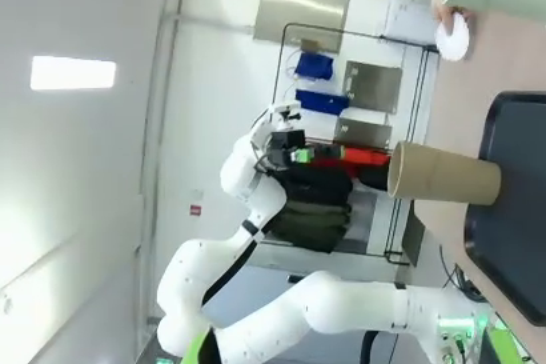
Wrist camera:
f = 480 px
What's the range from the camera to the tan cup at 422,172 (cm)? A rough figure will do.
The camera is 66 centimetres from the tan cup at 422,172.
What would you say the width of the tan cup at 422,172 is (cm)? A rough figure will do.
I'd estimate 7 centimetres.
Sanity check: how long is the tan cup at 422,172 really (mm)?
My estimate is 170 millimetres.
